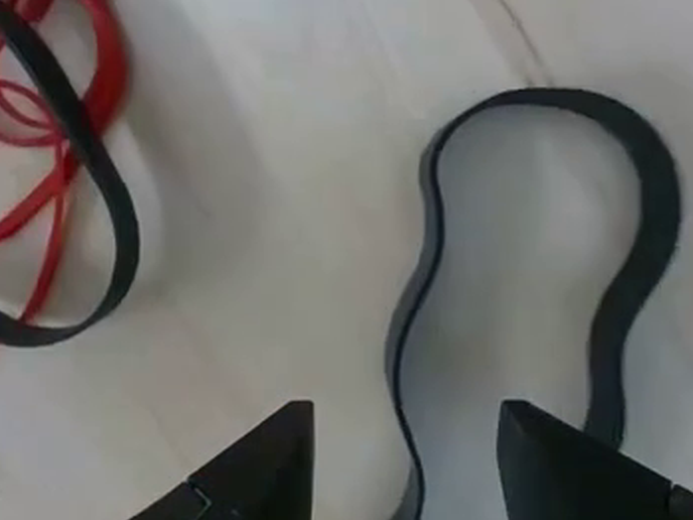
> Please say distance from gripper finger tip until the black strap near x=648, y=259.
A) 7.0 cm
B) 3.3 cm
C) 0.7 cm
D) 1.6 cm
A
